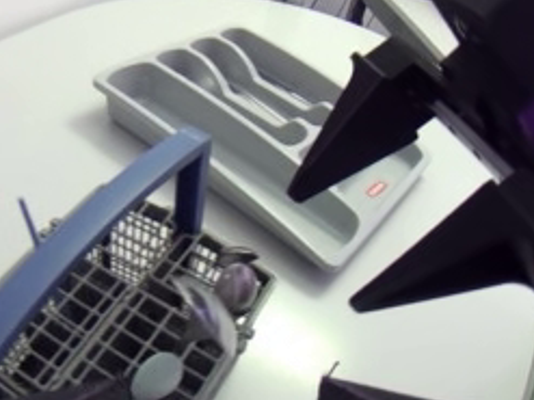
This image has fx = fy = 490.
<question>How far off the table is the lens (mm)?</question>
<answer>~376 mm</answer>
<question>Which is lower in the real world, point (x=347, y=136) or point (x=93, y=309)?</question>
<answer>point (x=93, y=309)</answer>
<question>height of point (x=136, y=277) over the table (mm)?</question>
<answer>~120 mm</answer>
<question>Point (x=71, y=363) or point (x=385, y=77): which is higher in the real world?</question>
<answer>point (x=385, y=77)</answer>
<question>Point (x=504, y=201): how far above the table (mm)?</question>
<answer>~288 mm</answer>
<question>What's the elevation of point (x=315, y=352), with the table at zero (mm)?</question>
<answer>~0 mm</answer>
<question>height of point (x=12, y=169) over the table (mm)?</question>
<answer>~0 mm</answer>
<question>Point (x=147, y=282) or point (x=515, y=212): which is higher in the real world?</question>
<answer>point (x=515, y=212)</answer>
